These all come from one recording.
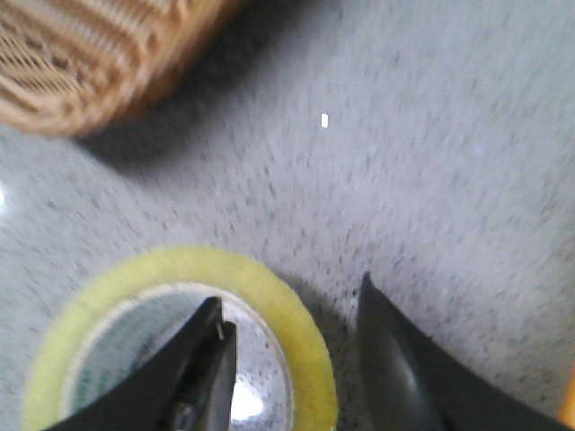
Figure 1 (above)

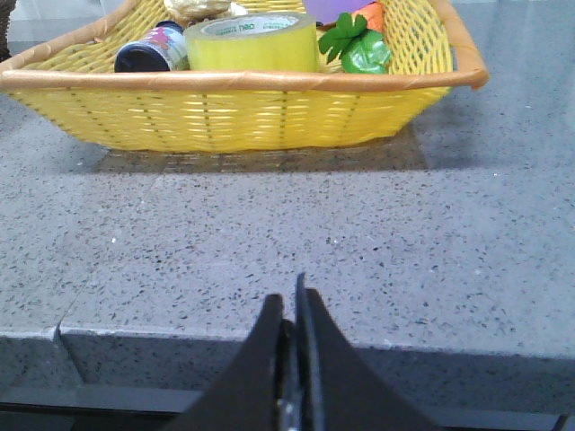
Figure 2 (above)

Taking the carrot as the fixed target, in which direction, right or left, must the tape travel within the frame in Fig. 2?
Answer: right
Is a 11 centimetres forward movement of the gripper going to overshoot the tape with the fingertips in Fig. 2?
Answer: no
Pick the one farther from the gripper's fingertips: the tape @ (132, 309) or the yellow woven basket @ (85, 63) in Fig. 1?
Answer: the yellow woven basket
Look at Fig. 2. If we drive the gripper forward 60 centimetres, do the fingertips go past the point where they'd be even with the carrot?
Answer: yes
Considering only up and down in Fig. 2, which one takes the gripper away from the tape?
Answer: down
